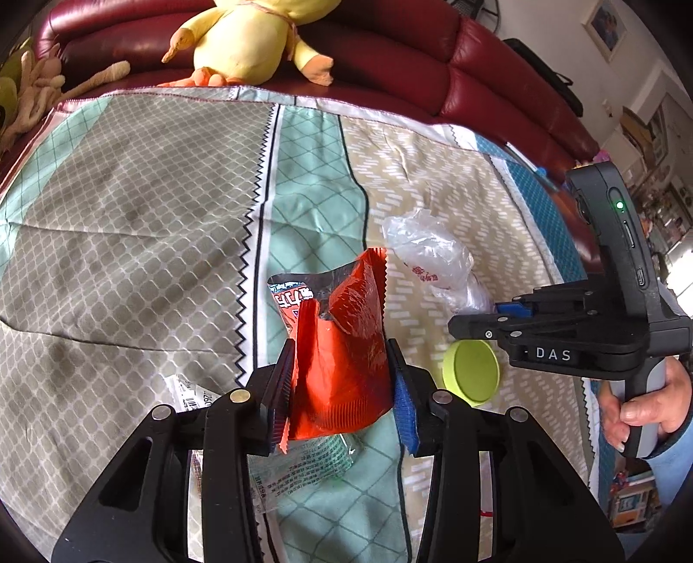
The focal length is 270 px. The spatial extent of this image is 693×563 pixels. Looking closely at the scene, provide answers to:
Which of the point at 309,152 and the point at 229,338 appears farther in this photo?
the point at 309,152

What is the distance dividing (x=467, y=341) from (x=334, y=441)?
0.120m

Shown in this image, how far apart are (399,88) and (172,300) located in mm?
898

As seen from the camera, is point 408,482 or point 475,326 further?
point 475,326

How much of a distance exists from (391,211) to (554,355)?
0.176 m

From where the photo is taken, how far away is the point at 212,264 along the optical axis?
0.156m

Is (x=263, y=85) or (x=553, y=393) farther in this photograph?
(x=263, y=85)

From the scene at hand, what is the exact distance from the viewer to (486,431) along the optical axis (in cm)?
6.1

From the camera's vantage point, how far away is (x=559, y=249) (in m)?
0.336

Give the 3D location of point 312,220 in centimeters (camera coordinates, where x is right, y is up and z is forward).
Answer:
(-1.9, 4.6, 19.4)

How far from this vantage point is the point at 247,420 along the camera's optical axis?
0.220 ft

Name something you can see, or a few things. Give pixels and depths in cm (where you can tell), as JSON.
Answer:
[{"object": "red snack wrapper", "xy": [346, 347], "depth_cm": 8.5}, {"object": "printed clear wrapper", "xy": [303, 464]}, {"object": "patterned cloth", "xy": [130, 217], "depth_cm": 15.8}]

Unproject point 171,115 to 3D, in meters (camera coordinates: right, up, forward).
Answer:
(-0.201, 0.201, 0.228)

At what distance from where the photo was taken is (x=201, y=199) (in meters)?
0.191

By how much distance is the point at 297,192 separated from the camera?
0.205 m

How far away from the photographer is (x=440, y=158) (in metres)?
0.343

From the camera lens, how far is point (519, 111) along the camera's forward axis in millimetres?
806
